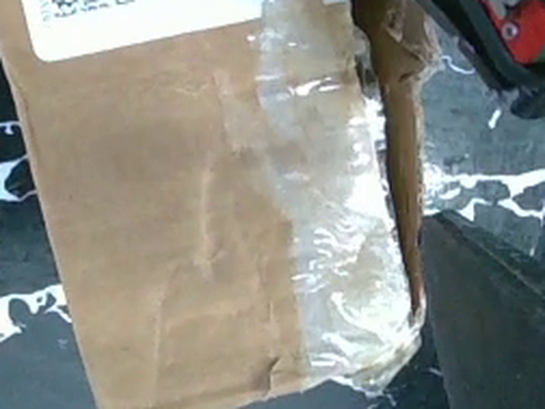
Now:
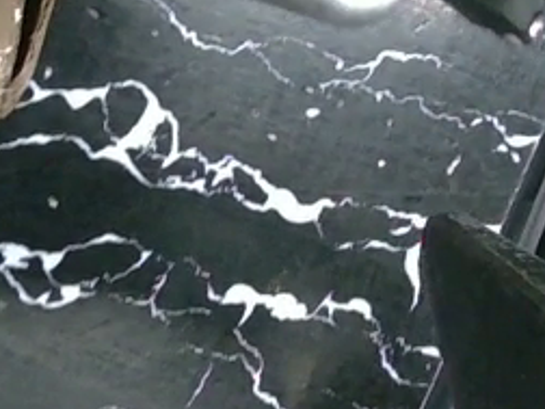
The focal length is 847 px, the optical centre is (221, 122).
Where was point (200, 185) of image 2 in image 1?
hidden
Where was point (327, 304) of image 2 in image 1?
hidden
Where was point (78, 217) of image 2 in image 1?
hidden
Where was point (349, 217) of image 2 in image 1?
hidden
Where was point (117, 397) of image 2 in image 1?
hidden
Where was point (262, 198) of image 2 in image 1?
hidden
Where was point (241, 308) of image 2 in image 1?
hidden
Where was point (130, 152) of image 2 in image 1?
hidden
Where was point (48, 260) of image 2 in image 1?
hidden
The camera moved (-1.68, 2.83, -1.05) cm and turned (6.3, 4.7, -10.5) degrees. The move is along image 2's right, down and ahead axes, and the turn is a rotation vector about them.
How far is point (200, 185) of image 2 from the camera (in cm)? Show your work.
Same point in image 1: hidden, so can't triangulate
Depth ~ 26.7 cm
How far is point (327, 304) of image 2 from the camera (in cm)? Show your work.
Same point in image 1: hidden, so can't triangulate
Depth ~ 28.3 cm
